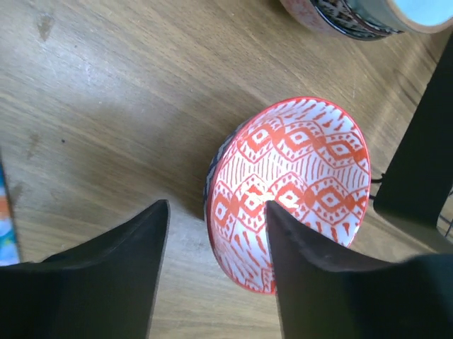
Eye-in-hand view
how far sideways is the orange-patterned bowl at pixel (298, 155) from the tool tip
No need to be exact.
6cm right
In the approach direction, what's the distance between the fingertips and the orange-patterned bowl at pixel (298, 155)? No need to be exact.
roughly 6cm
